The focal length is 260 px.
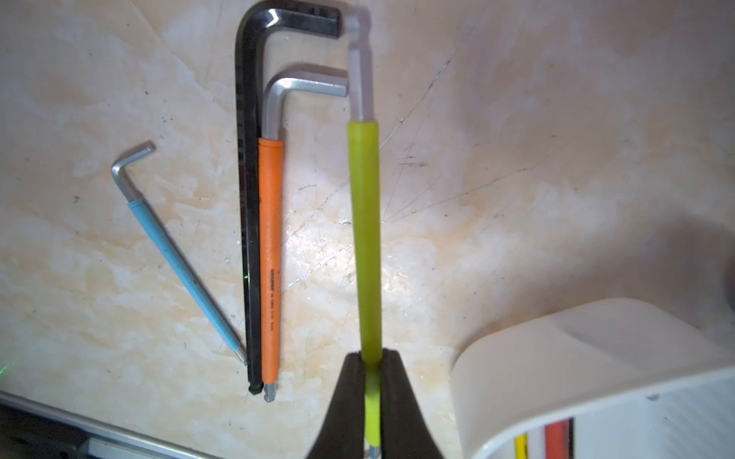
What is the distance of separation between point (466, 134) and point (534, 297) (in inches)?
4.27

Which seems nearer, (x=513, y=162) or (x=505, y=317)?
(x=513, y=162)

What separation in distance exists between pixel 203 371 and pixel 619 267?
0.957 feet

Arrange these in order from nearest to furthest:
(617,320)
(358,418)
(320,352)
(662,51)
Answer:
(358,418)
(662,51)
(617,320)
(320,352)

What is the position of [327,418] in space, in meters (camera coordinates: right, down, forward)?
(-0.010, 0.045, 0.067)

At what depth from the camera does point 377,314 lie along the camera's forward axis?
7.9 cm

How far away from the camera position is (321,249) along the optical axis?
159 mm

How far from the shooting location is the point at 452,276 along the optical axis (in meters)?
0.163

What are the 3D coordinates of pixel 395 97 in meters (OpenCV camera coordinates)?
(0.014, -0.063, 0.131)

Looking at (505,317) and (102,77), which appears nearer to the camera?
(102,77)

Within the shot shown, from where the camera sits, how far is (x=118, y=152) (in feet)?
0.466

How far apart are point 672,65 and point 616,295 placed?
0.397 ft

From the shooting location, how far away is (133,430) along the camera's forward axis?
0.217 meters

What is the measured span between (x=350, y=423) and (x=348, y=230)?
0.332 ft

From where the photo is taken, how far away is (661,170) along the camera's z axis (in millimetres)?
139

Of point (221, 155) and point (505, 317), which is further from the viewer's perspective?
point (505, 317)

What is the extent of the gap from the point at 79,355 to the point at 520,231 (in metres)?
0.319

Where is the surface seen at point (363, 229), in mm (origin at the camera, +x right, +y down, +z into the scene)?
(-1, 0, 68)

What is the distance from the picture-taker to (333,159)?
0.141 meters

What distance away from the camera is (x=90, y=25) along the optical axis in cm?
12.3

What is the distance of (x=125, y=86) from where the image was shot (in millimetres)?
131

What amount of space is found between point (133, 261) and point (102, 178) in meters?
0.049

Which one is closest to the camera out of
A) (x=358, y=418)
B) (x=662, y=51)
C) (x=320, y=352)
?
(x=358, y=418)
